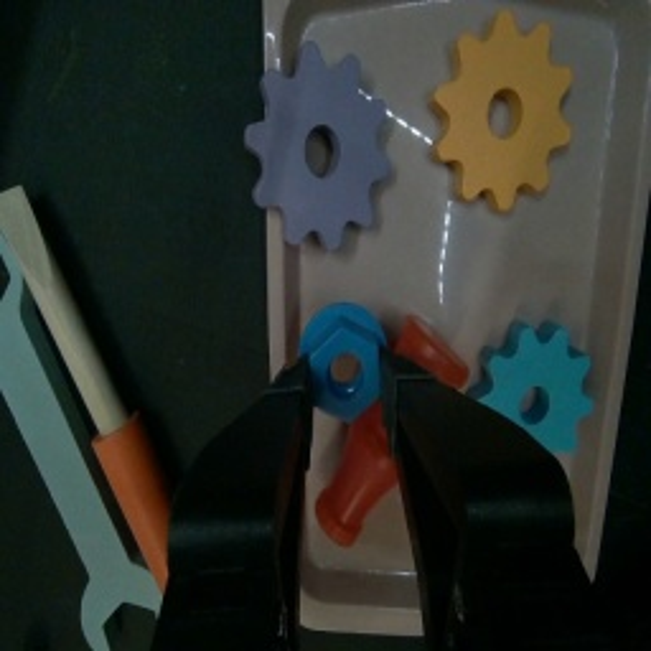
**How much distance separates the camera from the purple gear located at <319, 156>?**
14.8 cm

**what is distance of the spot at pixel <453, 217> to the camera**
15.1 cm

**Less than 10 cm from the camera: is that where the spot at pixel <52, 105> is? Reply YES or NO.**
NO

